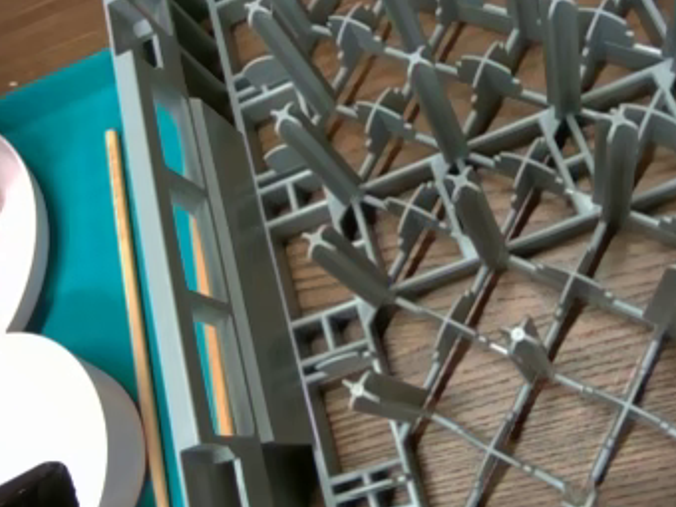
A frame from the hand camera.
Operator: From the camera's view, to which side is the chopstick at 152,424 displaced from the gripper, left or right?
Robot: left
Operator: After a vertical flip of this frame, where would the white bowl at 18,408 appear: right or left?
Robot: left
